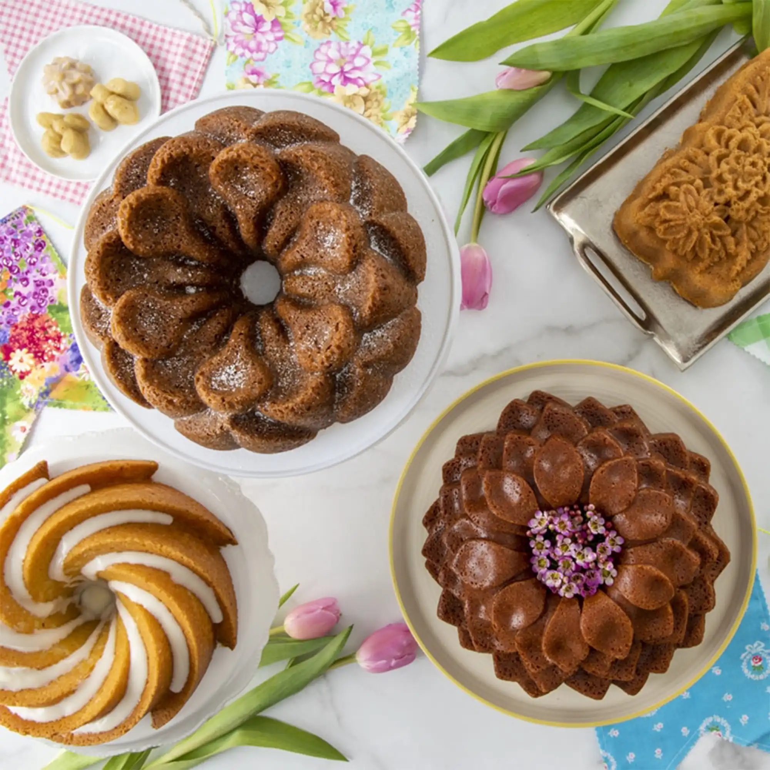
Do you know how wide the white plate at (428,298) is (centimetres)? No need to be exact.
29 cm
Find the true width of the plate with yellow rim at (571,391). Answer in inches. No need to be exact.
12 in
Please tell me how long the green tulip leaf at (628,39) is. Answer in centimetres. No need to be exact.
21 cm
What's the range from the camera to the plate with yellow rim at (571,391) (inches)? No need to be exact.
37 in
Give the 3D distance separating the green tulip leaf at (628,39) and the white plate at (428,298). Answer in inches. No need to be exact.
11 in
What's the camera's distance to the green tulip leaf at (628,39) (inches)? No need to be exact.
37 in
